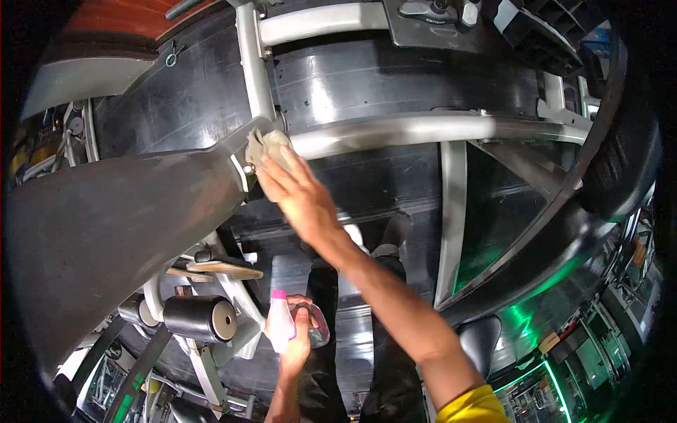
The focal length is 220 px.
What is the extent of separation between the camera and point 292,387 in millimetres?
269

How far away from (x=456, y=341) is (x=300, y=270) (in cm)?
83.5

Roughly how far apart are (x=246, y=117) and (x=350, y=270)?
0.65m

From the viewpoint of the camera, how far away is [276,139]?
0.32m

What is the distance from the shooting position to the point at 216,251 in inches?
31.00

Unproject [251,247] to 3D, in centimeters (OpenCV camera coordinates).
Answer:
(-37.5, 13.3, 87.9)

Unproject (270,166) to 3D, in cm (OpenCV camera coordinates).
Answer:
(-10.6, -7.9, 32.2)

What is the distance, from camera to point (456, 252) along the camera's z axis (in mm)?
793

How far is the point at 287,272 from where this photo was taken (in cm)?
98.2

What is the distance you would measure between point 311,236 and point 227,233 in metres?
0.67

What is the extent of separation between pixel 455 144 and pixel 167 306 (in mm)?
1006

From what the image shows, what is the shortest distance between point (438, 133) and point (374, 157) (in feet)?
1.27

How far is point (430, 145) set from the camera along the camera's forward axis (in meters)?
0.69

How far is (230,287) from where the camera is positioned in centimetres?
90.1

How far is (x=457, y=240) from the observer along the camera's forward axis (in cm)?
77.1

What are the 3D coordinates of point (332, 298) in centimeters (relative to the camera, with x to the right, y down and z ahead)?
(-1.9, 28.1, 70.8)

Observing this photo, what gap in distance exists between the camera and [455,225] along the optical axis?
0.74 metres
